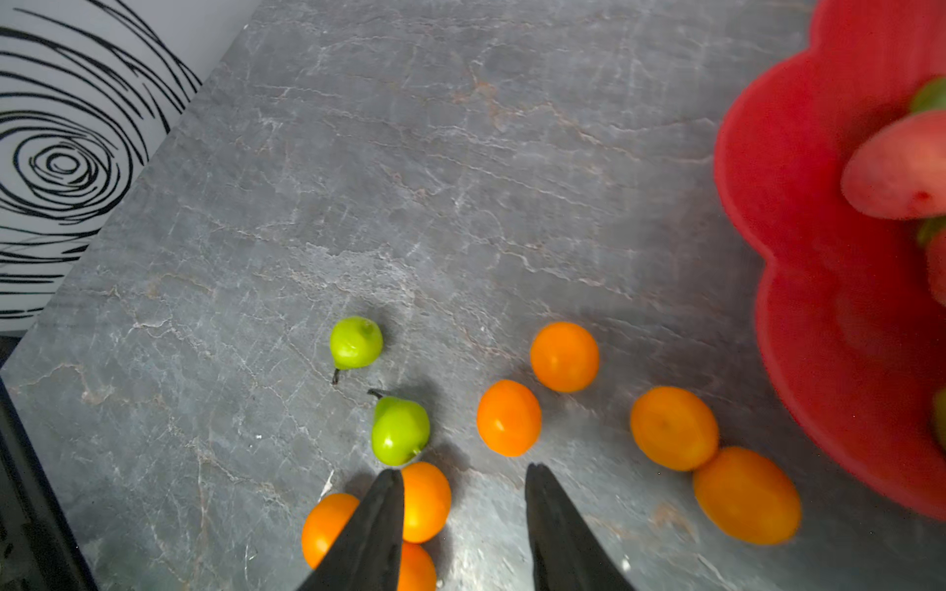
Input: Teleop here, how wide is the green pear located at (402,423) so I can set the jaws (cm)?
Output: 2.9 centimetres
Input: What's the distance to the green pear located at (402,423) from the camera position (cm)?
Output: 16.9 centimetres
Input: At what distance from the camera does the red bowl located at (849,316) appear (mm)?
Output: 150 millimetres
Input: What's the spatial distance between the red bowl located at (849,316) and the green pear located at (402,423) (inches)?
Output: 8.4 inches
